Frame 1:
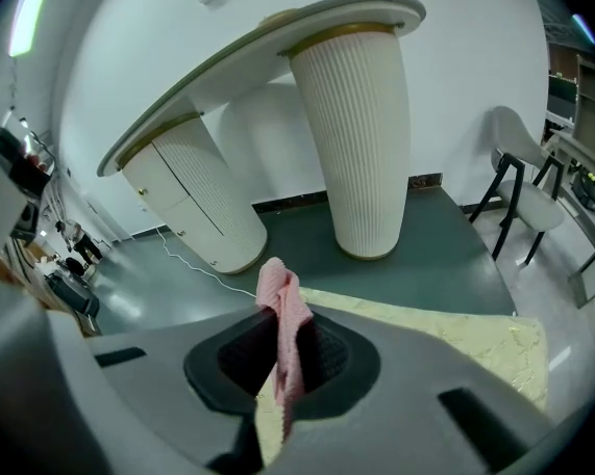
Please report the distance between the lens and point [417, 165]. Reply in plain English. I'd say 72.8 cm.
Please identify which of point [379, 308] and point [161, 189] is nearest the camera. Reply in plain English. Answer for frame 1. I'd say point [379, 308].
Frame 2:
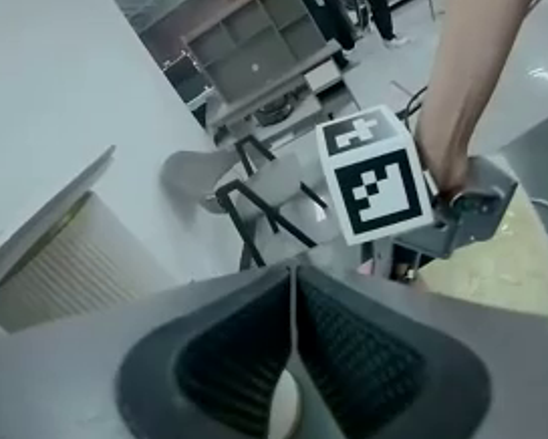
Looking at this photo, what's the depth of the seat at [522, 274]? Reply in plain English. Around 29.9 cm.
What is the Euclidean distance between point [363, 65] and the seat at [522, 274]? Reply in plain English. My estimate is 354.3 cm.
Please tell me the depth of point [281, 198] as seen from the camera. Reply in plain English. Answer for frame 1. The camera is 103.6 cm from point [281, 198].
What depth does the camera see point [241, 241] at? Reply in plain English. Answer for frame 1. Around 73.0 cm.
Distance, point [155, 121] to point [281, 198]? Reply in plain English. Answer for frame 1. About 82.6 cm, straight-line.
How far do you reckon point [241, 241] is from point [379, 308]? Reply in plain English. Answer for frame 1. My estimate is 67.8 cm.
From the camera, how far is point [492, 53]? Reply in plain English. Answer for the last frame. Approximately 15.7 cm.
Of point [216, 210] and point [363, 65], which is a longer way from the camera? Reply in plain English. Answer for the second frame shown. It's point [363, 65].
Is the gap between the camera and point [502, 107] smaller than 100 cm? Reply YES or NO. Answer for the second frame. NO.
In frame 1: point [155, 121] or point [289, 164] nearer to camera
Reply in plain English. Point [155, 121] is closer.
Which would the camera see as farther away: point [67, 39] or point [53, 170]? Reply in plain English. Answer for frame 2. Point [67, 39] is the more distant one.
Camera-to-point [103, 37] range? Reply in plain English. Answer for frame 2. Looks like 133.9 cm.
